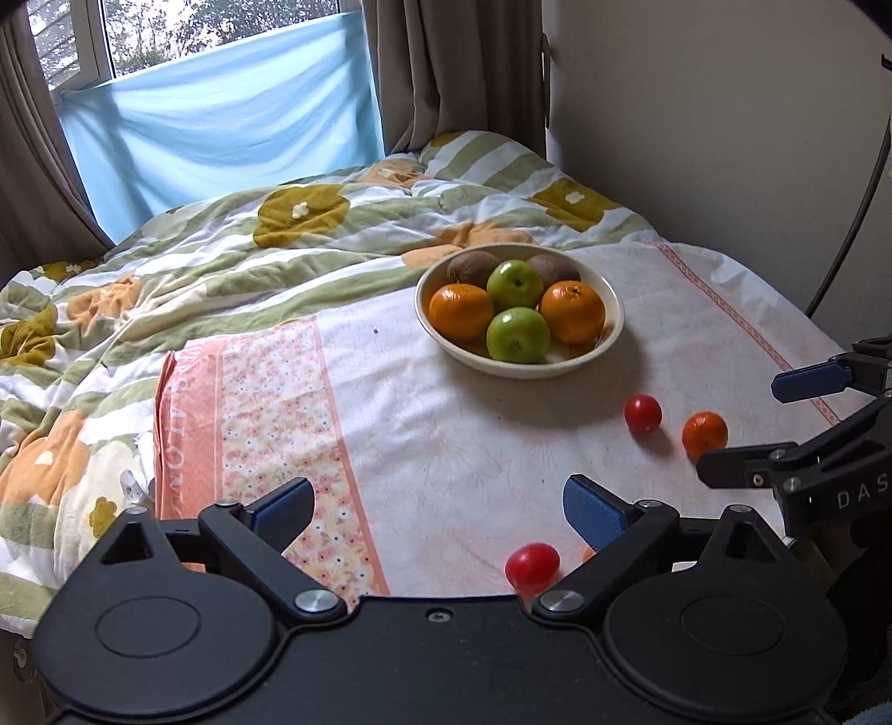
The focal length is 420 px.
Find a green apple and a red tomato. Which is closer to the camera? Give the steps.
Green apple: pixel (518, 336), depth: about 32.6 cm
Red tomato: pixel (534, 565), depth: about 22.9 cm
Depths: 22.9 < 32.6
Answer: red tomato
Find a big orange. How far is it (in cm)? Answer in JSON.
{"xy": [460, 310], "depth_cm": 35.4}
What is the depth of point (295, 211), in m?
0.94
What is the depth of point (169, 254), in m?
0.93
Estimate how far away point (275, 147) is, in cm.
126.3
